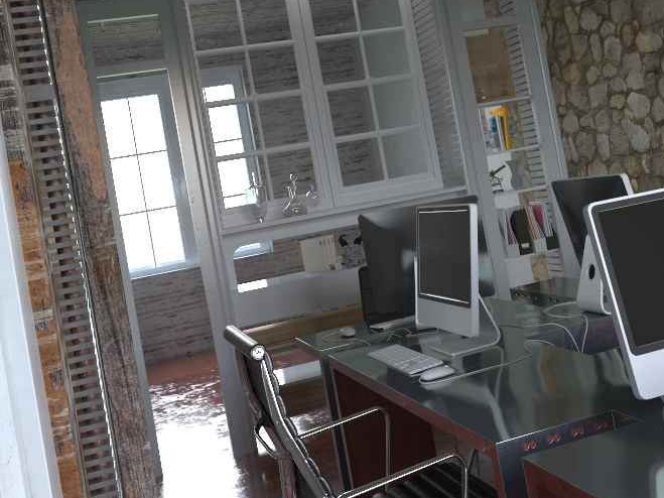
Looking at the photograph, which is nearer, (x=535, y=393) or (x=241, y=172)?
(x=535, y=393)

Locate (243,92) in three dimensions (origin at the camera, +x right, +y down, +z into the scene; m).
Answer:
(-0.53, -0.94, 5.31)

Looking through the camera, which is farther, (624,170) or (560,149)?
(560,149)

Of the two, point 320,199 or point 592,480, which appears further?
point 320,199

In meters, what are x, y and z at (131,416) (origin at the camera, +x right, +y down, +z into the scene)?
(-0.43, 0.36, 2.00)

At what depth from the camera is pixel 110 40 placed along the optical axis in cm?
480

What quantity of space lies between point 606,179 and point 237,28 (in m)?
2.92

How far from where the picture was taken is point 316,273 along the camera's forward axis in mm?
5224

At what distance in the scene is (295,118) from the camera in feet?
17.7

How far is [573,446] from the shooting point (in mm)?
1884

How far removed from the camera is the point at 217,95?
5273mm

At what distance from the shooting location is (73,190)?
3191mm

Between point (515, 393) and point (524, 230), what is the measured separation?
3.22 m

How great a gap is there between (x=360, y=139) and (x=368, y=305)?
55.3 inches

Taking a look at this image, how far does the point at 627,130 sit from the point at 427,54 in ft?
4.42

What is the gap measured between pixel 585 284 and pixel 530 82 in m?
2.50

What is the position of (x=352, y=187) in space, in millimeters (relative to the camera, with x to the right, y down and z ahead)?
(124, -382, 5481)

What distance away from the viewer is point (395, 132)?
5547mm

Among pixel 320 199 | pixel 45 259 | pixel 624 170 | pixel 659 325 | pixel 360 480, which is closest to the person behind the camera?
pixel 45 259

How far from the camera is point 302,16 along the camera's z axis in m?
5.37

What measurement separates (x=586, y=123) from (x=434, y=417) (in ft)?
10.8

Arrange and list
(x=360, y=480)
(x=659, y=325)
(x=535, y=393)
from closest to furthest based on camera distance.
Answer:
(x=659, y=325), (x=535, y=393), (x=360, y=480)

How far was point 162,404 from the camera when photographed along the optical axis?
6.65 meters
